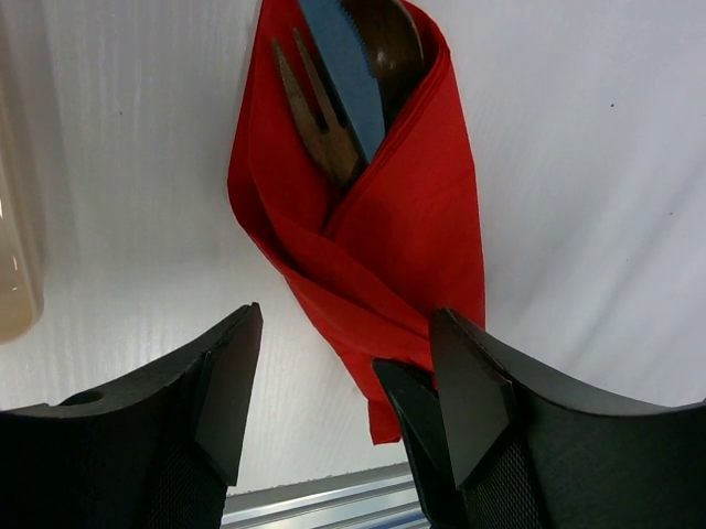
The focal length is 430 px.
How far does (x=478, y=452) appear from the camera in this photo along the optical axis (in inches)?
3.91

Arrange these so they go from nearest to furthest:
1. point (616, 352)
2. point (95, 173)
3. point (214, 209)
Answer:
1. point (95, 173)
2. point (214, 209)
3. point (616, 352)

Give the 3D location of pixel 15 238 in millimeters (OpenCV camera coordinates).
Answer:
(-104, -9, 131)

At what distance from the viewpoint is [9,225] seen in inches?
5.07

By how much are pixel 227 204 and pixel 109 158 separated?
1.52 inches

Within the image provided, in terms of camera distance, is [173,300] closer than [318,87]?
No

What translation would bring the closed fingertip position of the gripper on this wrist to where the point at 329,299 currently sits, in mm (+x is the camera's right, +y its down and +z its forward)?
(-6, -7, 7)

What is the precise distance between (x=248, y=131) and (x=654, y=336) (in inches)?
13.58

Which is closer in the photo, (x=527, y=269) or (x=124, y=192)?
(x=124, y=192)

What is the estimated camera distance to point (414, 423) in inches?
7.00

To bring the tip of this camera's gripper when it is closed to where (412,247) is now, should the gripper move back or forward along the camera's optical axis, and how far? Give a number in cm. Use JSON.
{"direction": "forward", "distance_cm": 2.6}

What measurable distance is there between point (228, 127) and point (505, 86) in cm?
10.8

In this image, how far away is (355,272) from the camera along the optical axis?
0.153 metres

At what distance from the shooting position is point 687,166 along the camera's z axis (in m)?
0.240

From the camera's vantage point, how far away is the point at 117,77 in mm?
121

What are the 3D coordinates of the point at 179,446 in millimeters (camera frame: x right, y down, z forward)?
(-33, 34, 81)

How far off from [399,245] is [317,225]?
0.036 metres

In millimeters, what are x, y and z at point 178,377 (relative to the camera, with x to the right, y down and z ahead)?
(-35, 22, 85)

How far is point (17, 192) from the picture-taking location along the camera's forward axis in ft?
0.413

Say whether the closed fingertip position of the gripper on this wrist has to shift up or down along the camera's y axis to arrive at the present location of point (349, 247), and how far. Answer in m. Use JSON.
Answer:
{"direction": "up", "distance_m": 0.026}

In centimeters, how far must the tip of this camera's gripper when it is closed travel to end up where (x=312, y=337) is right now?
5.5

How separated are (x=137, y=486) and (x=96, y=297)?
10.6 cm

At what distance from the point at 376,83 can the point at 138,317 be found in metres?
0.120

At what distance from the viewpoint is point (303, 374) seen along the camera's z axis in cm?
21.0

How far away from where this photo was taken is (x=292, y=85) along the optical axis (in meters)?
0.134

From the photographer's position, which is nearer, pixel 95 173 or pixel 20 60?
pixel 20 60

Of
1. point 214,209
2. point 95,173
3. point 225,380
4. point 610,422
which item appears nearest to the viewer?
point 610,422
